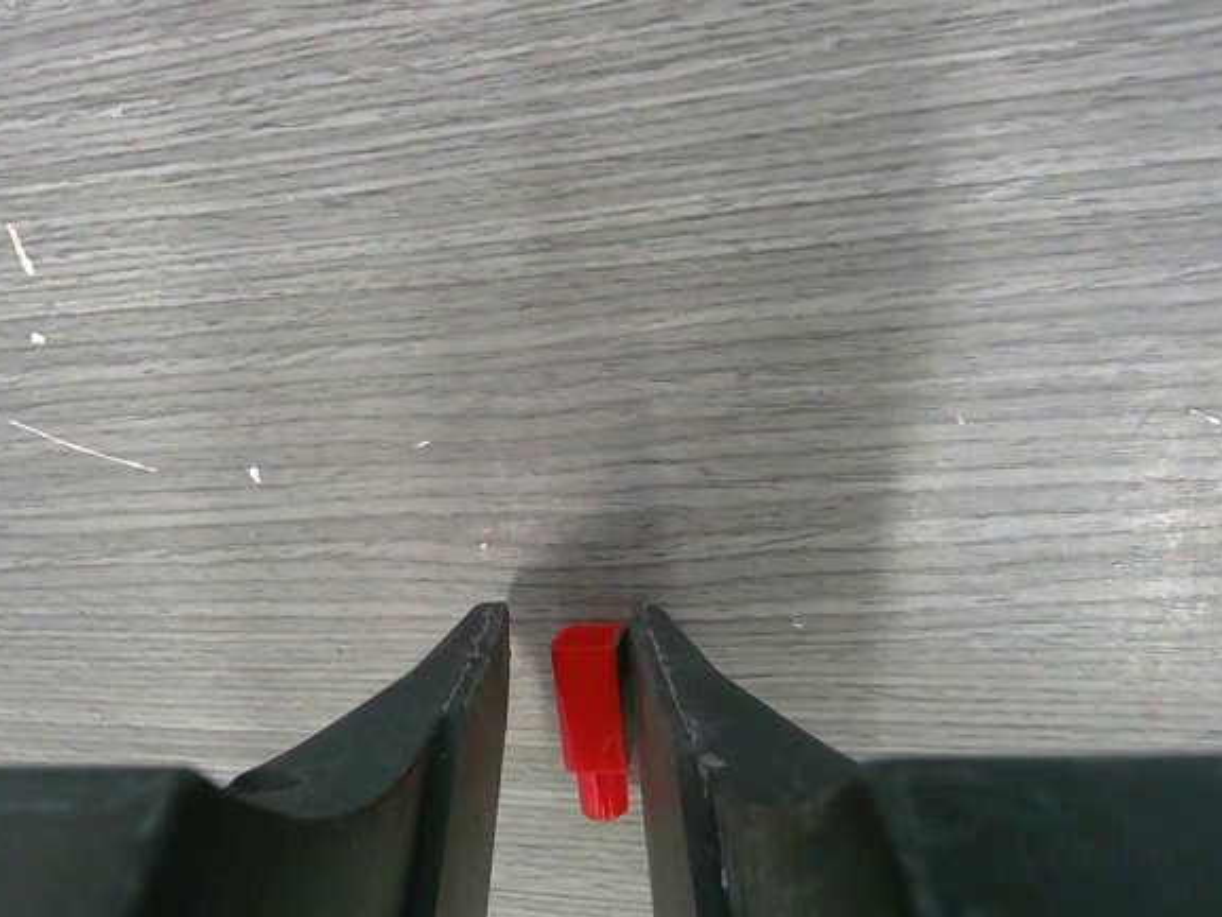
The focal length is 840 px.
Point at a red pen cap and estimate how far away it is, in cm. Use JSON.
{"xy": [588, 710], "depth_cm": 14.3}
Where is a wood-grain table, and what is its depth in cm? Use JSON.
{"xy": [225, 257], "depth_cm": 15.7}
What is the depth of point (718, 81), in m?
0.131
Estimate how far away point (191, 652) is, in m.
0.176
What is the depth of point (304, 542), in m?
0.164
